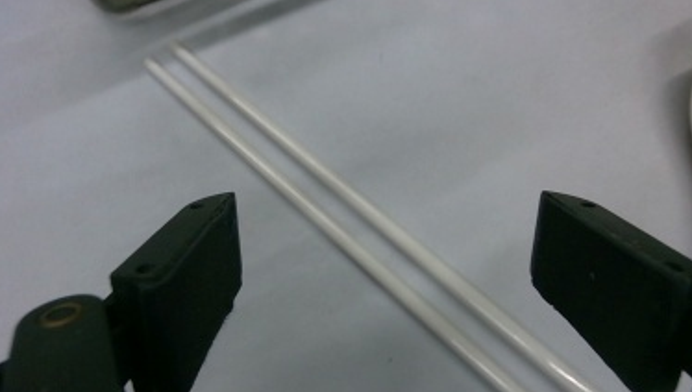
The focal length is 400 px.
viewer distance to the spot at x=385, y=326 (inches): 6
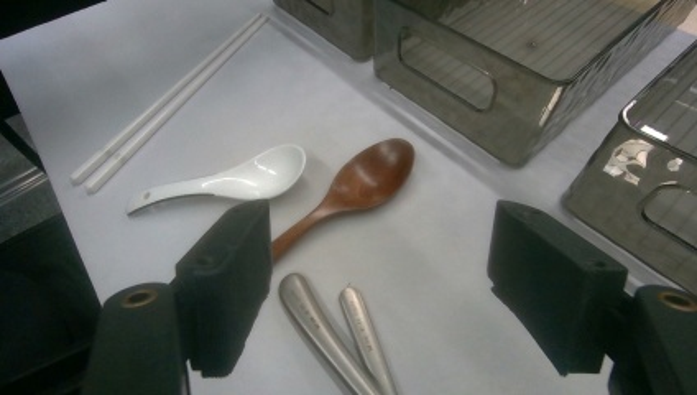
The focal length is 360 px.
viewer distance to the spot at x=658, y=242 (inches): 8
